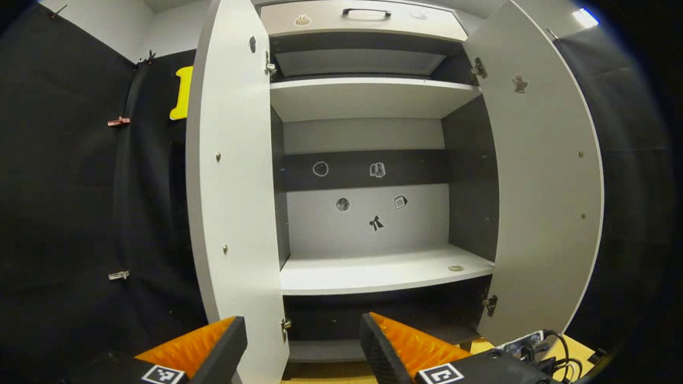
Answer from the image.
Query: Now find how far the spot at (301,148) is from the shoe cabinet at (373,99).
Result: The distance is about 269 mm.
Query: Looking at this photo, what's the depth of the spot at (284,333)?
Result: Depth: 408 mm.
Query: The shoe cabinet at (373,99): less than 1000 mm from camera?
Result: yes
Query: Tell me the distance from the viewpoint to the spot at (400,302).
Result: 680 mm, roughly.
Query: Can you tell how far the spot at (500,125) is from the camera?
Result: 428 mm.
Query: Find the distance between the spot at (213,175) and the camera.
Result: Somewhere near 204 mm.
